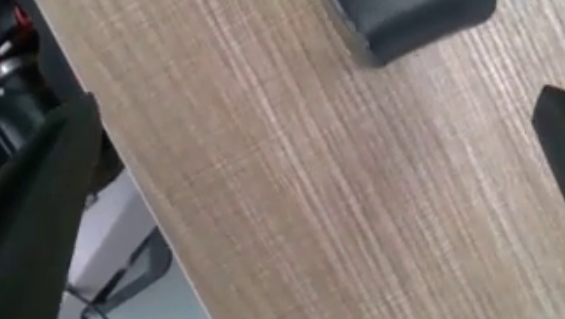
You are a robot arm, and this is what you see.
| the surface at [83, 9] distance from lens | 237 millimetres |
| the surface at [76, 41] camera depth | 239 millimetres |
| depth to the surface at [242, 307] | 253 millimetres |
